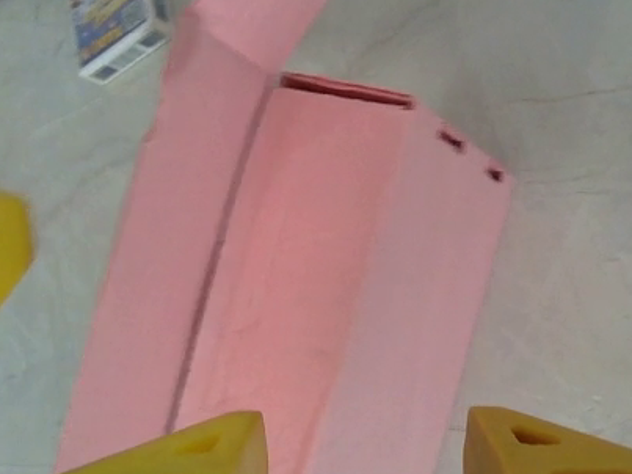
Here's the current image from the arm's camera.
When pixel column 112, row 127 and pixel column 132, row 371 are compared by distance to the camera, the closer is pixel column 132, row 371.
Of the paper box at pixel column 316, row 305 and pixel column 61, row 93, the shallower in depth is the paper box at pixel column 316, row 305.
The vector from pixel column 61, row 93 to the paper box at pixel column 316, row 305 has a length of 0.30 m.
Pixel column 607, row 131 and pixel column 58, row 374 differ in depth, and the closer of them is pixel column 607, row 131.
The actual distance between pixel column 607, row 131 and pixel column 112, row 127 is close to 0.26 m.
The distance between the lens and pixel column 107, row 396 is 0.14 m.
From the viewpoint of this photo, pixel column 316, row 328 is 0.15 m away.
